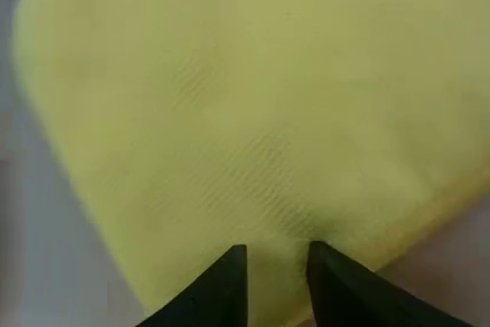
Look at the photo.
In the direction the gripper is pointing, how far off is the yellow towel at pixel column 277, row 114, in centimeters?
1.9 cm
The yellow towel — how much sideways and how much up or down to line up?
[a] 0.1 cm to the right, 3.9 cm down [b] 0.1 cm to the right, 3.9 cm up
[b] 0.1 cm to the right, 3.9 cm up
